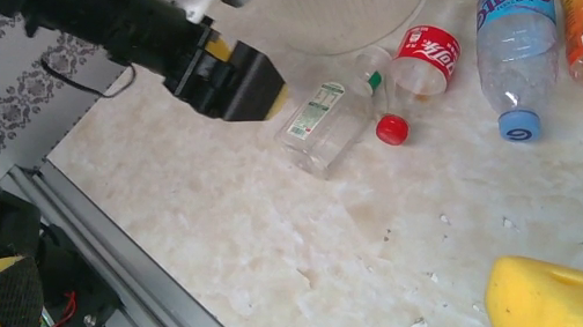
Q1. Is the red cap to your left, gripper-wise? Write 1 for yes and 0 for no.
A1. 0

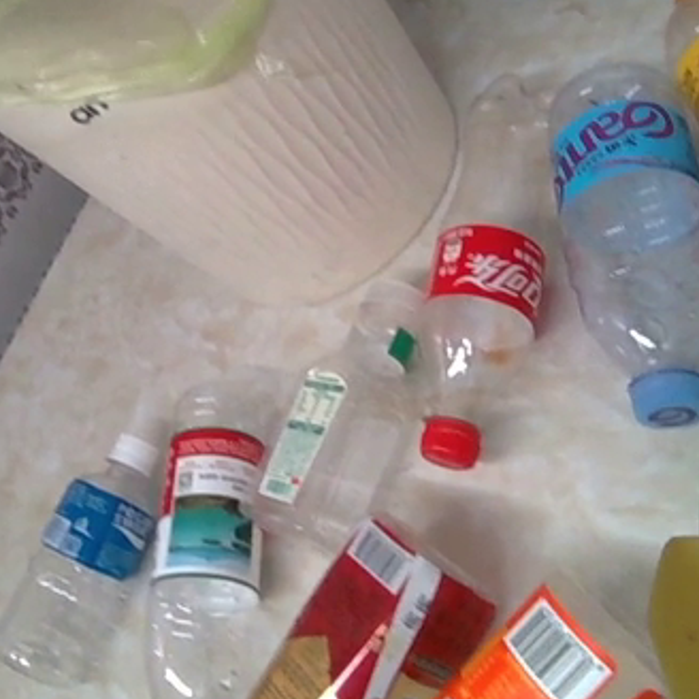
Q2. Is the barcode located at (563, 668) to your left, gripper-wise? Write 1 for yes and 0 for no.
A2. 0

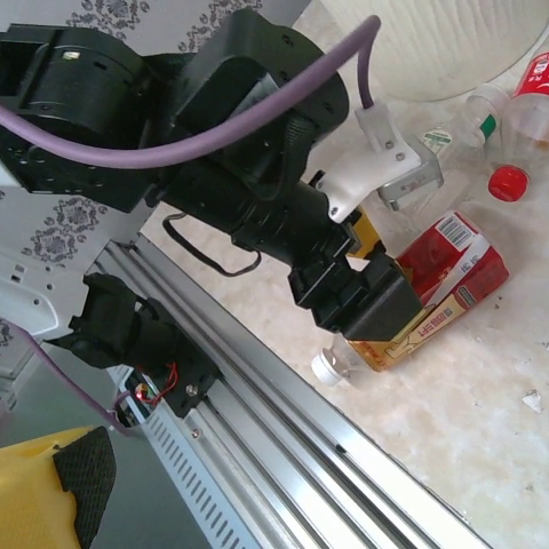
Q3. Is the bottle located at (542, 114) to your left, gripper-wise? Write 1 for yes and 0 for no.
A3. 0

